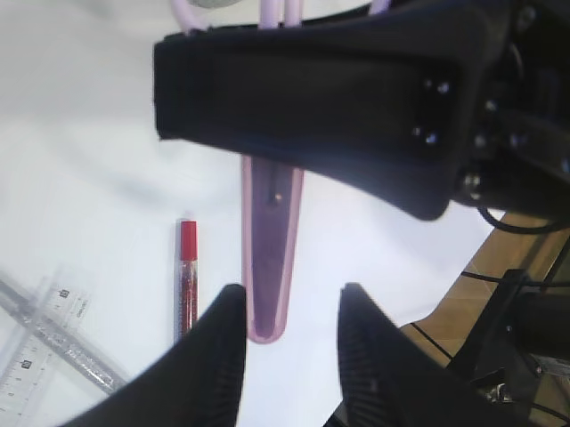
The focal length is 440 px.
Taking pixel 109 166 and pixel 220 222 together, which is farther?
pixel 220 222

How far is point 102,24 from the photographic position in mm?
352

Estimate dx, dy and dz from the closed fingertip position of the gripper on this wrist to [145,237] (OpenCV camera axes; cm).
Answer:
(-11.4, -0.1, 23.2)

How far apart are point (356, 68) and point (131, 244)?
28.5 centimetres

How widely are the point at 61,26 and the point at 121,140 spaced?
3.74 inches

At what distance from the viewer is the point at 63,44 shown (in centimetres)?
33.7

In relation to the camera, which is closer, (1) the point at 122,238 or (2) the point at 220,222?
(1) the point at 122,238

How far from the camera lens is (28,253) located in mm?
312

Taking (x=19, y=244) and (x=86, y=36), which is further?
(x=86, y=36)

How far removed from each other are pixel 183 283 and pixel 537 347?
43.3 cm

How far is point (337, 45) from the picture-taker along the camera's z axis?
10.5cm

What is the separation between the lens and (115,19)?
357mm

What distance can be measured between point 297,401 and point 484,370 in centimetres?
25.2

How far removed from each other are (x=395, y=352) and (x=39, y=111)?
0.329 metres

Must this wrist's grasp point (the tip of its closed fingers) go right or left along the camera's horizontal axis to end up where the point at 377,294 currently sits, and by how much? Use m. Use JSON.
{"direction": "right", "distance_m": 0.094}

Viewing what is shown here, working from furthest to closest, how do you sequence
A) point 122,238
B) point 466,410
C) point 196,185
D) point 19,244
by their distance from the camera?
point 196,185 → point 122,238 → point 19,244 → point 466,410

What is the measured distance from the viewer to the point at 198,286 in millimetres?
368

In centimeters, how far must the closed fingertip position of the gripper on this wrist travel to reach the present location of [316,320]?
31.6

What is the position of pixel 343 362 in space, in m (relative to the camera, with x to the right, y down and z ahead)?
(0.015, 0.041, 0.112)

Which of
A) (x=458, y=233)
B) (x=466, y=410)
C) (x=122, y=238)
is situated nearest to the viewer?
(x=466, y=410)

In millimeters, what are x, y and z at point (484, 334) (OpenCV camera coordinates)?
(241, 162, 535)

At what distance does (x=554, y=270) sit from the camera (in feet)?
7.666

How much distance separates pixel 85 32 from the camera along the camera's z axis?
34.5 centimetres

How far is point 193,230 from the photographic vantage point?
1.192 feet

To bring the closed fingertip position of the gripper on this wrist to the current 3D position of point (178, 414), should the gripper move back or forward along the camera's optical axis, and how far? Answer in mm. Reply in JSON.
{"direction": "back", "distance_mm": 56}

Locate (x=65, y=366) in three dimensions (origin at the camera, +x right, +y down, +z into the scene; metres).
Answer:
(-0.156, 0.117, 0.313)

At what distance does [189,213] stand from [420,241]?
27.3 centimetres
